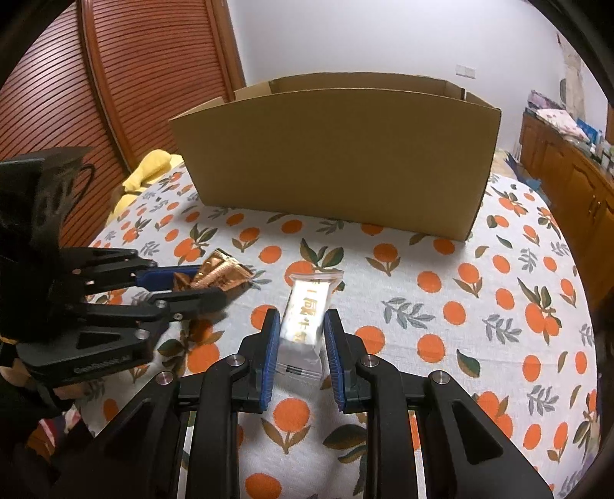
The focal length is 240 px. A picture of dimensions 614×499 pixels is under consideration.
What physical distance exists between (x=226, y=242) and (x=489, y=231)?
0.884 ft

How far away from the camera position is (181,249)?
0.233 m

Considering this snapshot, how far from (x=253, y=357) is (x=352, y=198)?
158mm

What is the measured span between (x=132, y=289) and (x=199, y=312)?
12.6 centimetres

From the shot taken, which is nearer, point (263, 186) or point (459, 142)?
point (459, 142)

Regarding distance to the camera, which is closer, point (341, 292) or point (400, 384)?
point (400, 384)

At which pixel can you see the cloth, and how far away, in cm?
(480,307), 13.4 cm

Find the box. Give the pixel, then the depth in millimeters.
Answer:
(338, 157), 172 millimeters

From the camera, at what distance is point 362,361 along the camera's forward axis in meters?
0.078

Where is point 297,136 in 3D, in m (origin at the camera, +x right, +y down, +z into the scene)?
(-0.002, -0.093, 0.170)

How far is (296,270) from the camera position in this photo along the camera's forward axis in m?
0.189

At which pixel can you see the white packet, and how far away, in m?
(305, 313), 0.122 m

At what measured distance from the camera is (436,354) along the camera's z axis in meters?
0.122

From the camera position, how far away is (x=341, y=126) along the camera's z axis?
0.151 meters

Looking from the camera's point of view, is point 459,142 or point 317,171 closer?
point 459,142

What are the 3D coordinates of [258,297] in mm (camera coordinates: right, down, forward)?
(-32, 33, 176)

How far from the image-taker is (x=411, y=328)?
0.139 meters

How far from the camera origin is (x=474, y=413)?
0.044m

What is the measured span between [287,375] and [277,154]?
0.558 ft

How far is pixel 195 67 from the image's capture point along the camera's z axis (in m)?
0.764
